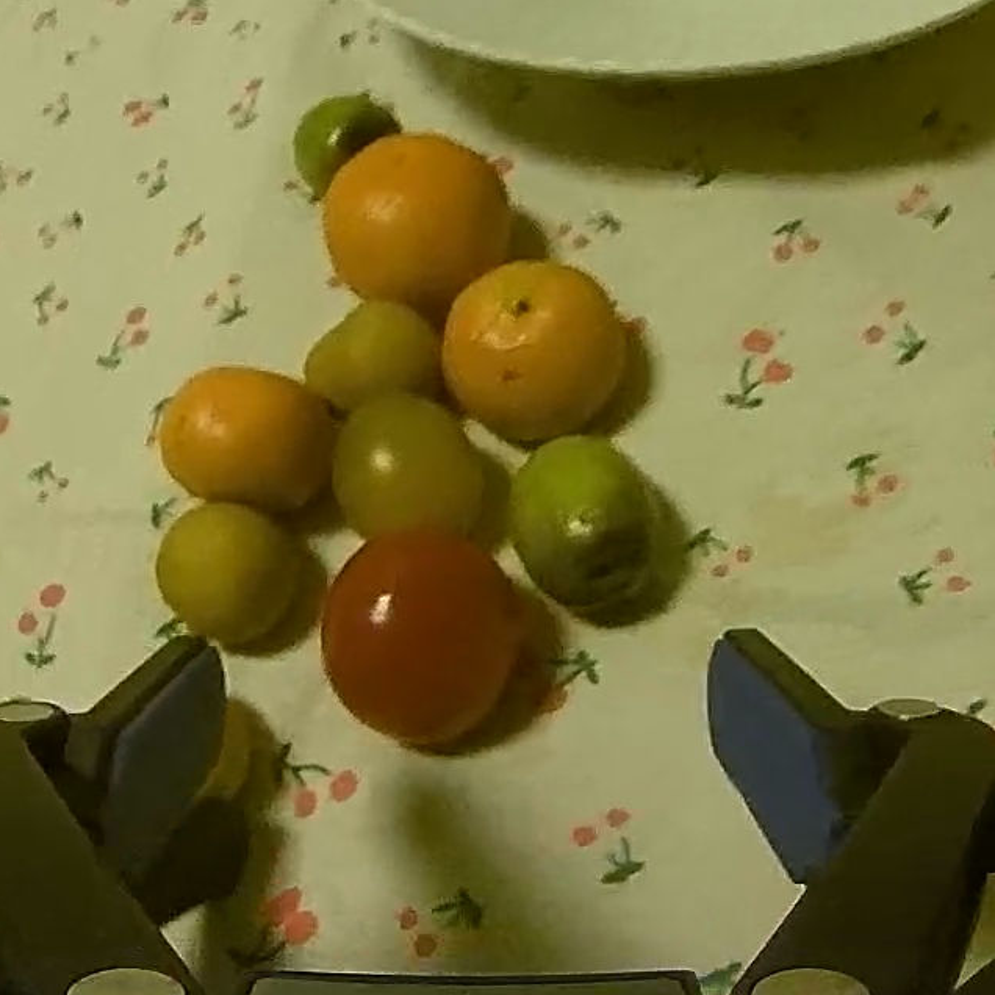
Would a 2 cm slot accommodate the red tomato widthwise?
no
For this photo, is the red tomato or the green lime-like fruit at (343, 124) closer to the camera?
red tomato
